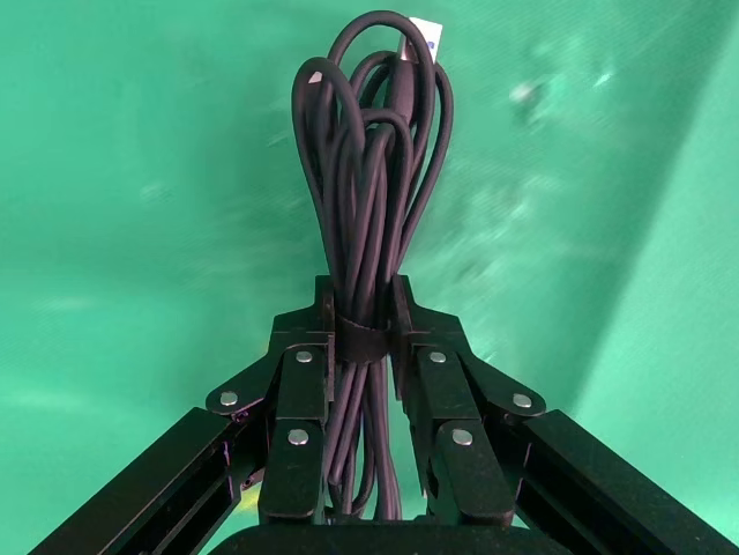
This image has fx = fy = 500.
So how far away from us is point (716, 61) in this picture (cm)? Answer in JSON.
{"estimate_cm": 16.3}
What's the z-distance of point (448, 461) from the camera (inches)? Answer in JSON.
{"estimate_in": 3.5}
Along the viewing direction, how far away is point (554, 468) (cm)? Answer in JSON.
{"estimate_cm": 9.7}
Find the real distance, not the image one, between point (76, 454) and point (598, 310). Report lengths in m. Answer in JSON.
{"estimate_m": 0.202}
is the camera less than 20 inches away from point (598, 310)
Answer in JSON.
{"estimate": true}
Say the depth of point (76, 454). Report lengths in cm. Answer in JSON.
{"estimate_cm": 18.7}
